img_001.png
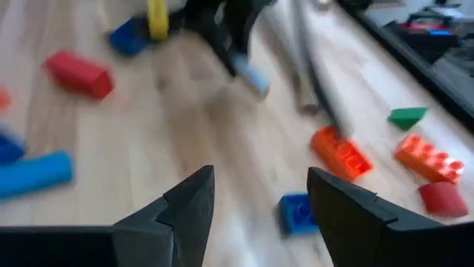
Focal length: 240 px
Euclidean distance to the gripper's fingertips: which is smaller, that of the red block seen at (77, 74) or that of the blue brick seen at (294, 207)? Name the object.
blue brick
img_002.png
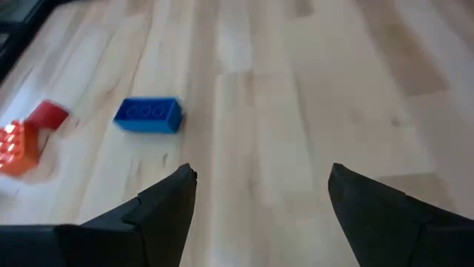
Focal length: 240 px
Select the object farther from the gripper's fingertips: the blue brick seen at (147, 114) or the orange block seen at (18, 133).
orange block
